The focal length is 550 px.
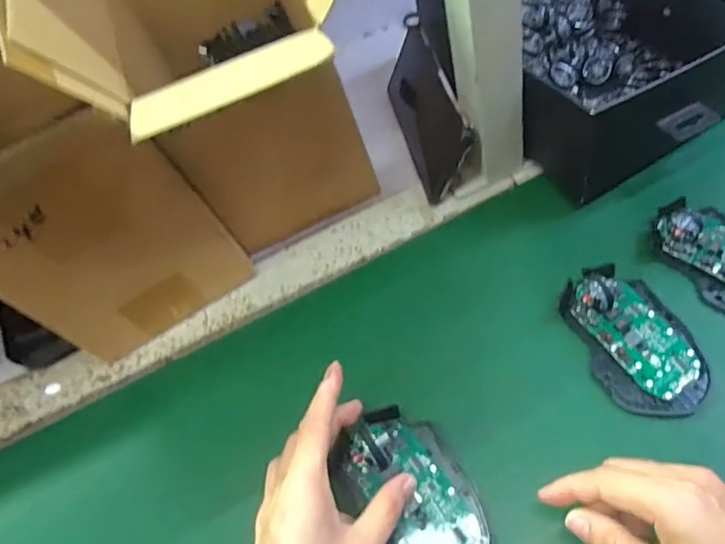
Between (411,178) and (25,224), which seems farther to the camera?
(411,178)

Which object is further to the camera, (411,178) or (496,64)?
(411,178)

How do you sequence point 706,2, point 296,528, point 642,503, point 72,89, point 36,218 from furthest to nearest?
point 706,2
point 36,218
point 72,89
point 296,528
point 642,503

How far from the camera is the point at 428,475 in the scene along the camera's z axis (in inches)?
13.70

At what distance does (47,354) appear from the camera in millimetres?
483

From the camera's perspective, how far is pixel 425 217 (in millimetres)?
469

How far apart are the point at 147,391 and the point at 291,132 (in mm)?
233

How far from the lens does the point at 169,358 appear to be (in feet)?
1.520

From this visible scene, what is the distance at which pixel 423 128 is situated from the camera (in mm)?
612

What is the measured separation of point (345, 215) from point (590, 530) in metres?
0.315

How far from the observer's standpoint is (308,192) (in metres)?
0.469

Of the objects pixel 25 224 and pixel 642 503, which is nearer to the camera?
pixel 642 503

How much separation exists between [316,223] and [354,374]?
14.0cm

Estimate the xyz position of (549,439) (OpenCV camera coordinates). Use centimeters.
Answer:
(12.6, 11.2, 35.5)

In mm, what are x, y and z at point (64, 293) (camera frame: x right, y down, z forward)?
(-191, 12, 405)

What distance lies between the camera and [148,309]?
449mm

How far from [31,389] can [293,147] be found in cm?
27.3

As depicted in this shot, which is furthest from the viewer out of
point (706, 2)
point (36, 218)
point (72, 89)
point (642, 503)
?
point (706, 2)

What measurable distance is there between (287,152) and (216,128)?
6.1cm

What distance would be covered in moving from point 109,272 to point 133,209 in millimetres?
54

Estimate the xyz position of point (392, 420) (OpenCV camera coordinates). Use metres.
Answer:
(0.023, 0.099, 0.373)

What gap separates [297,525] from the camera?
11.29 inches

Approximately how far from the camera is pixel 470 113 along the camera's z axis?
42.1cm
